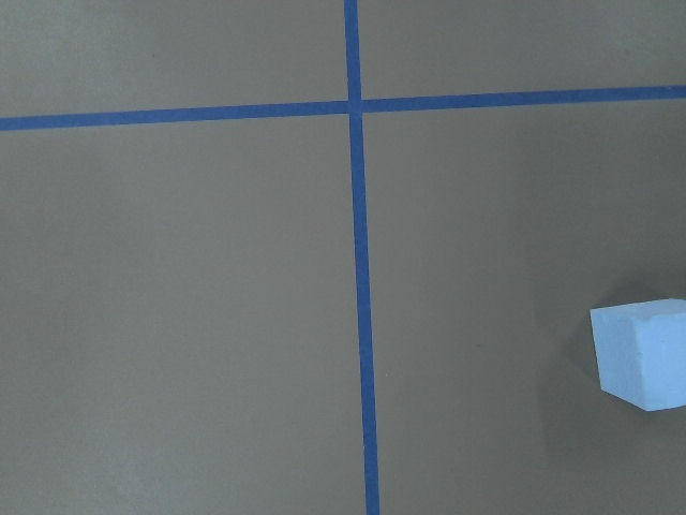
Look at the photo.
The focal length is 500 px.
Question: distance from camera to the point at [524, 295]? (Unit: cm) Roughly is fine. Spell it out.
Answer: thirty-seven centimetres

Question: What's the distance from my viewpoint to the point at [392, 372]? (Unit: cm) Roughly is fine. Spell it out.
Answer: thirty-seven centimetres

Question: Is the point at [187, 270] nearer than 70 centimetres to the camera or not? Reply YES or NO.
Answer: YES

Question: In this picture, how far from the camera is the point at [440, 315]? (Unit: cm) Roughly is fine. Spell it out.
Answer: thirty-seven centimetres

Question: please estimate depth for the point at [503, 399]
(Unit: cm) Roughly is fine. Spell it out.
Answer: thirty-seven centimetres

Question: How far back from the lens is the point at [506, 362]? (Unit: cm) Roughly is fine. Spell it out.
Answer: thirty-seven centimetres

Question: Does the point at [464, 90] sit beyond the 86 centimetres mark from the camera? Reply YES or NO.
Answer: NO

